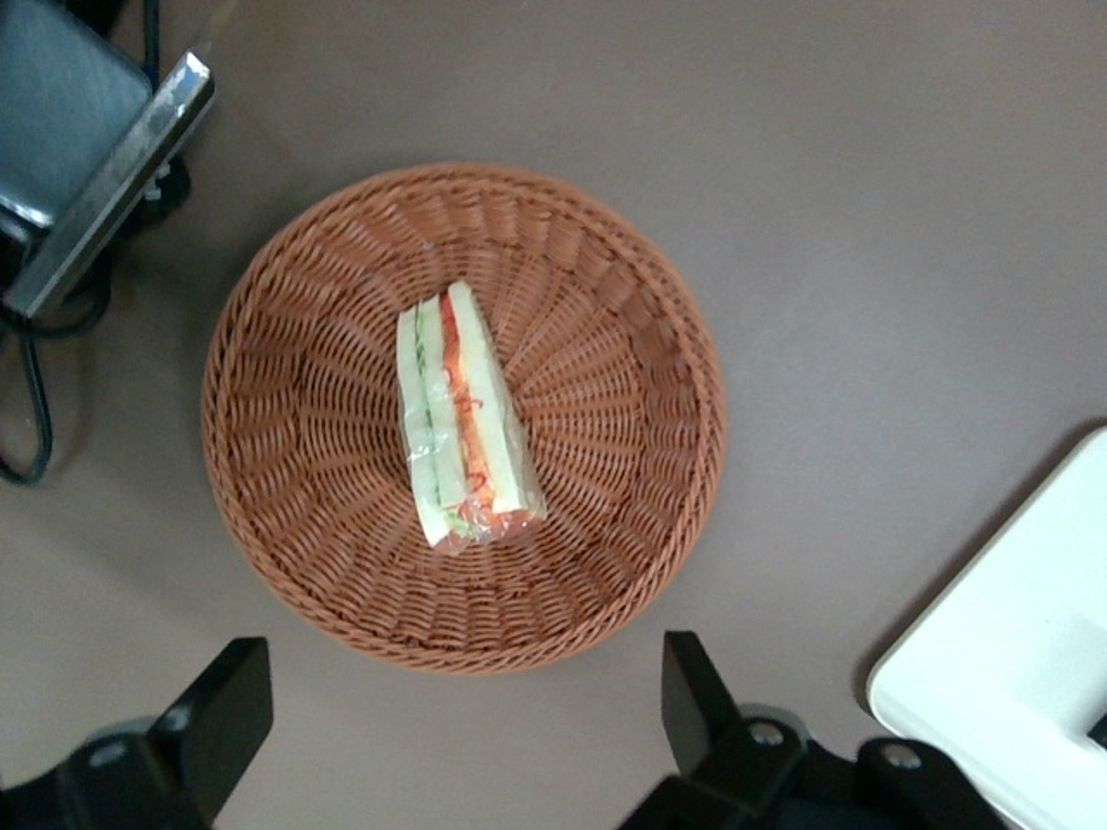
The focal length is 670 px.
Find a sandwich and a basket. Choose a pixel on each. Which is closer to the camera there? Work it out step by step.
Sandwich: pixel (460, 417), depth ≈ 33.2 cm
Basket: pixel (312, 275), depth ≈ 37.7 cm
Depths: 33.2 < 37.7
Closer to the camera: sandwich
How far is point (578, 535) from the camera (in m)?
0.432
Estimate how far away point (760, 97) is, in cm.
39.7
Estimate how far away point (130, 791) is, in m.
0.090
